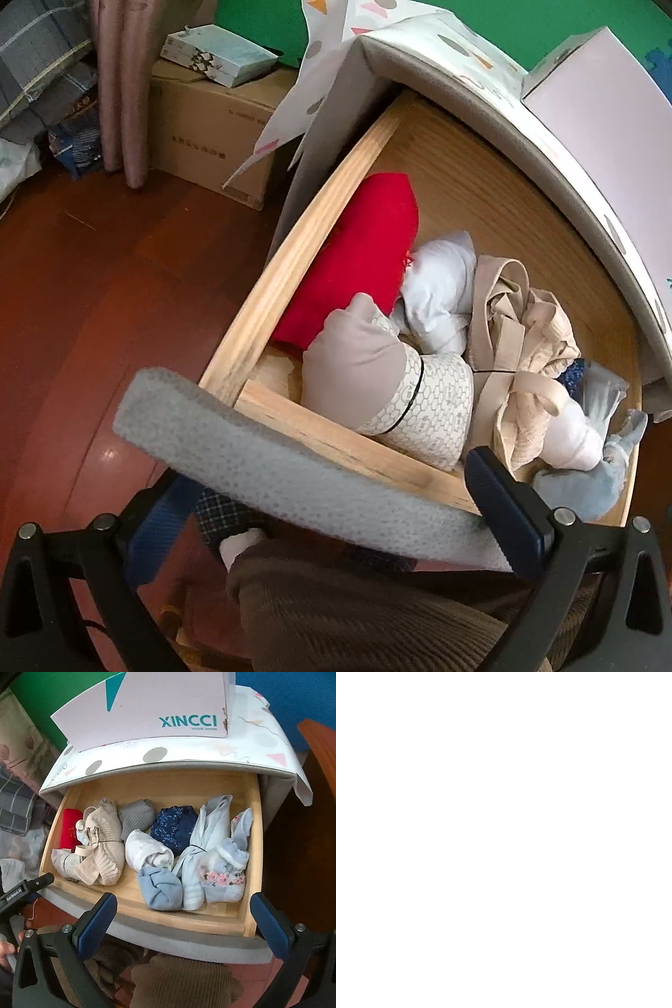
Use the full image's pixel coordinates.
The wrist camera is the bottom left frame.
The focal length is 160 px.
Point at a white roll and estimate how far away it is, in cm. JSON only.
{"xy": [148, 850], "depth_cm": 23.5}
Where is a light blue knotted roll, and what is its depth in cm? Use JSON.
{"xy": [159, 889], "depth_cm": 21.0}
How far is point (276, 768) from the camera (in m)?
0.14
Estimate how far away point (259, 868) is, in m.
0.18
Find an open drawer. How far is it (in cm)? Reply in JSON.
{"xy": [254, 837], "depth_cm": 19.3}
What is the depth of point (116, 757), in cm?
18.6
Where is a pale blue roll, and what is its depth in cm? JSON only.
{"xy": [208, 837], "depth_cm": 23.1}
